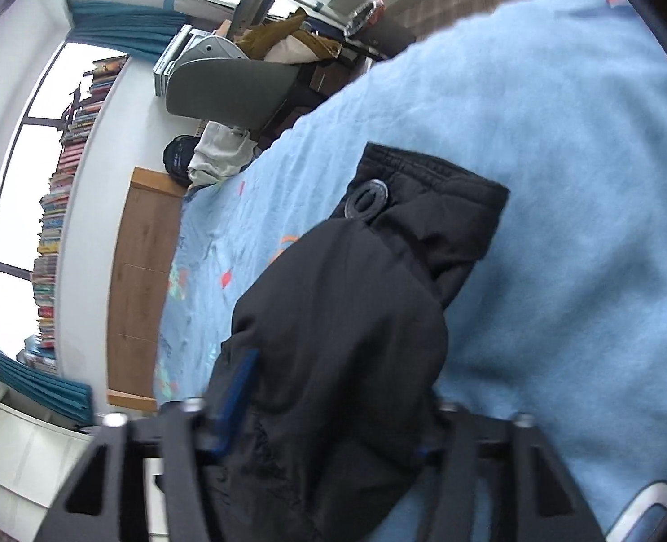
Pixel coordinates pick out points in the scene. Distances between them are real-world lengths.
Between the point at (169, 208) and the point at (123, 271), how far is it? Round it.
About 46 cm, straight-line.
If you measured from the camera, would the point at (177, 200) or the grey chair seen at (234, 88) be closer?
The grey chair seen at (234, 88), it seems.
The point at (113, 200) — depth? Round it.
It's about 116 cm away.
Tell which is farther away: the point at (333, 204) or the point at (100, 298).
That would be the point at (100, 298).
